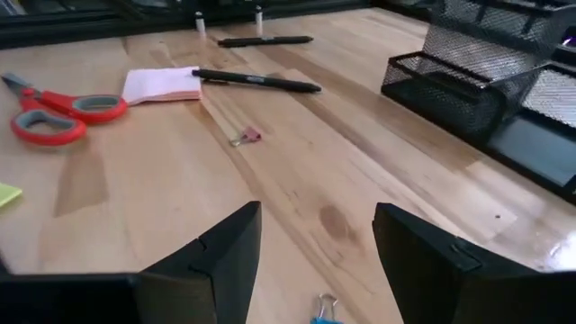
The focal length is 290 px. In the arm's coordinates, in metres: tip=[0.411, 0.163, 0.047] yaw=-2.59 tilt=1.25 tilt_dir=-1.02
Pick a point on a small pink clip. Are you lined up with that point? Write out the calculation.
Small pink clip: pixel (245, 136)
Where the gripper would land if it went straight down: (314, 291)
Offset right in the picture: about -0.053 m
Offset up in the picture: about 0.133 m
Picture right, in the arm's axes = (cos(yaw), sin(yaw)) = (cos(-2.59), sin(-2.59)) = (-0.852, -0.524)
Picture up, in the arm's axes = (-sin(yaw), cos(yaw)) = (0.524, -0.852)
Move = offset right * picture right + offset up * picture up = -0.053 * (-0.852, -0.524) + 0.133 * (0.524, -0.852) = (0.115, -0.086) m
Target = tip + move = (0.411, 0.163) + (0.115, -0.086) = (0.526, 0.077) m
Distance to move = sqrt(0.115^2 + (-0.086)^2) = 0.144 m
Lined up (within 0.02 m)? 0.144 >= 0.02, so no
